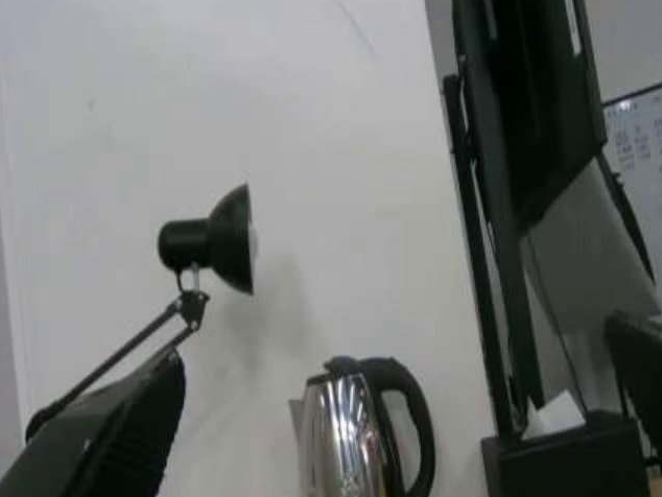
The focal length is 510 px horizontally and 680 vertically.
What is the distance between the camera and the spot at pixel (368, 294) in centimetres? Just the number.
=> 85.0
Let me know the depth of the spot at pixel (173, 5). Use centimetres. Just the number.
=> 97.3
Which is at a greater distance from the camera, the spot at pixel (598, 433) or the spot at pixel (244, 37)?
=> spot at pixel (244, 37)
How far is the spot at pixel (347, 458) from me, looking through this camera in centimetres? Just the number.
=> 69.2
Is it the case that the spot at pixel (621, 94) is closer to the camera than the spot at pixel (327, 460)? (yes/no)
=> No.
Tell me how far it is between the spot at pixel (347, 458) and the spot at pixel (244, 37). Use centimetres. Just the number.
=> 58.7
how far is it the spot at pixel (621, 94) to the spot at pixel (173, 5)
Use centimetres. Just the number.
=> 260.0
